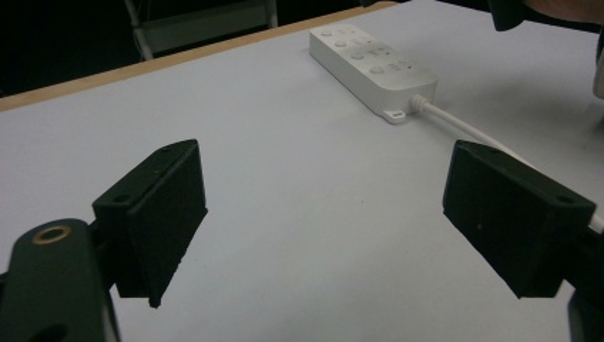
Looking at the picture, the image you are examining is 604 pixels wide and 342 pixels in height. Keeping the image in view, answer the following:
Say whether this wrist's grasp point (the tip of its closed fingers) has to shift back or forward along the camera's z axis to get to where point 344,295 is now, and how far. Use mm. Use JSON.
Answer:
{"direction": "forward", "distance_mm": 70}

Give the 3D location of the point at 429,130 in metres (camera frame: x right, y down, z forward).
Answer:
(0.125, -0.040, 0.302)

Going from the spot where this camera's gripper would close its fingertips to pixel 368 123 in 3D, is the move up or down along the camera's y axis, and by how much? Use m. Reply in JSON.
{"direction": "up", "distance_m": 0.051}

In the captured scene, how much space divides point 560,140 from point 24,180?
48.4cm

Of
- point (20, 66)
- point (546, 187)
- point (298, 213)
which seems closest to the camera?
point (546, 187)

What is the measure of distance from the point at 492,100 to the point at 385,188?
19.6 centimetres

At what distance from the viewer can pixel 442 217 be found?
22.3cm

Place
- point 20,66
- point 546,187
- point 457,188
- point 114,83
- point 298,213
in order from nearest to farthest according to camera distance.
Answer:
point 546,187, point 457,188, point 298,213, point 114,83, point 20,66

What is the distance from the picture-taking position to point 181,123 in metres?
0.329

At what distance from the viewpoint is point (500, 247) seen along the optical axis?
0.083 m

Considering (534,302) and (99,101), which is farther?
(99,101)

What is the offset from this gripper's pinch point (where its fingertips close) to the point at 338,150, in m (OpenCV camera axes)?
(0.023, -0.021, 0.174)

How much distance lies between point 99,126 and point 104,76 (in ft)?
0.558

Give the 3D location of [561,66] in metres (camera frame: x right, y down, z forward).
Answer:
(0.337, -0.136, 0.398)

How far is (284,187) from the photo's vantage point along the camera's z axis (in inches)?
9.92

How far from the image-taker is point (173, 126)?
32.5cm

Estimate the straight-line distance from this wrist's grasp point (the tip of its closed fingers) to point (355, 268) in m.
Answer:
0.105

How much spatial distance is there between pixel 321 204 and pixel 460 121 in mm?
150

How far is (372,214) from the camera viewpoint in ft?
0.746

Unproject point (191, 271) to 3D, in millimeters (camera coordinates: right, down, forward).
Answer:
(-71, 64, 198)

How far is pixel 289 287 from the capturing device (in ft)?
0.614

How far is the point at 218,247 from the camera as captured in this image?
21.0cm

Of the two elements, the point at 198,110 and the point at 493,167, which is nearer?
the point at 493,167

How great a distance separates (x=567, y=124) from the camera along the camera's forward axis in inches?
11.87

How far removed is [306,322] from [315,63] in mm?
352

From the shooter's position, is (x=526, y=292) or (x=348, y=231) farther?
(x=348, y=231)

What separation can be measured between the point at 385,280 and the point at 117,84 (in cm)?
40.8
